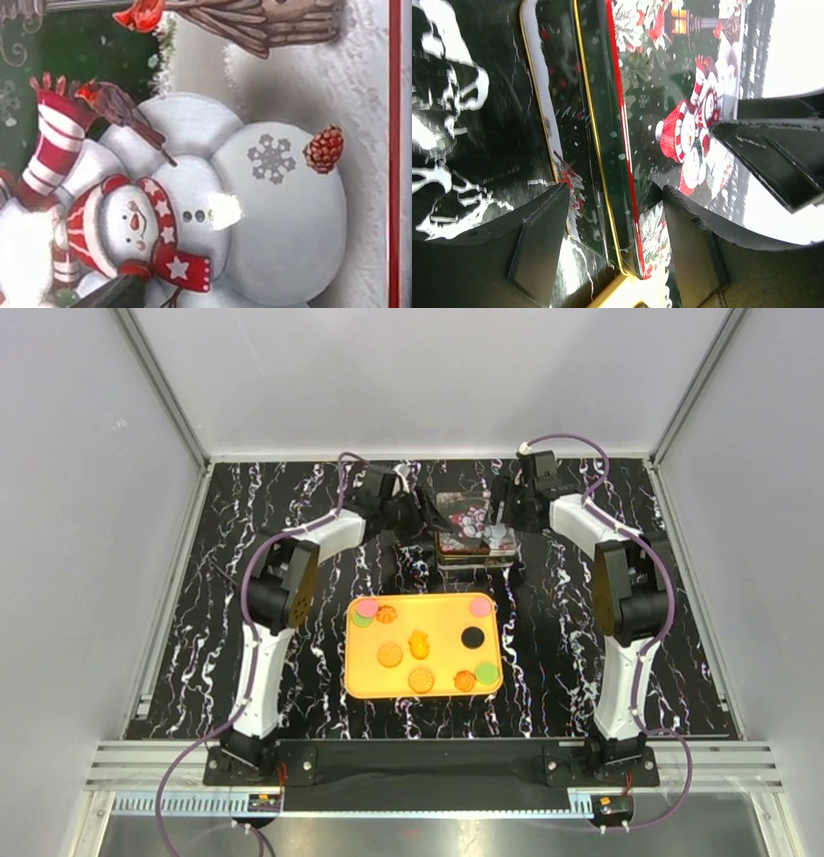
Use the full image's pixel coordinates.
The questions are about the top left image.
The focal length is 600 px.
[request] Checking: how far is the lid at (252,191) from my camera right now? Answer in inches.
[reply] 5
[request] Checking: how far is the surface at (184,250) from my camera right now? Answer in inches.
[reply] 6
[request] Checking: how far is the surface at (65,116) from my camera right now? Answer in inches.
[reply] 6
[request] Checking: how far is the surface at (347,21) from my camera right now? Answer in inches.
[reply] 5
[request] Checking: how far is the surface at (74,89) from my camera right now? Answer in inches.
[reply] 6
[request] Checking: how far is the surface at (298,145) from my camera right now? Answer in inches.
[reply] 5
